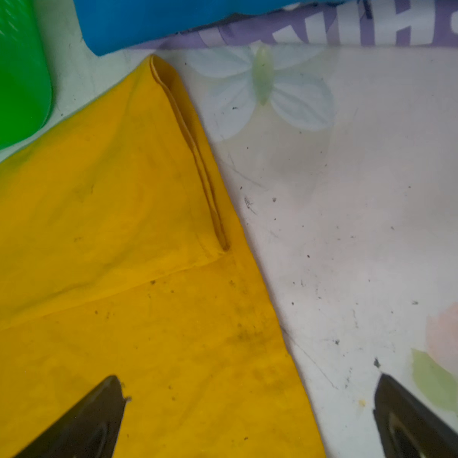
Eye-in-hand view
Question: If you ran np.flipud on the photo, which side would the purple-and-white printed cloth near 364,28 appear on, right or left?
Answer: Right.

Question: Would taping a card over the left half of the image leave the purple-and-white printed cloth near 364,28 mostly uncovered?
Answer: Yes.

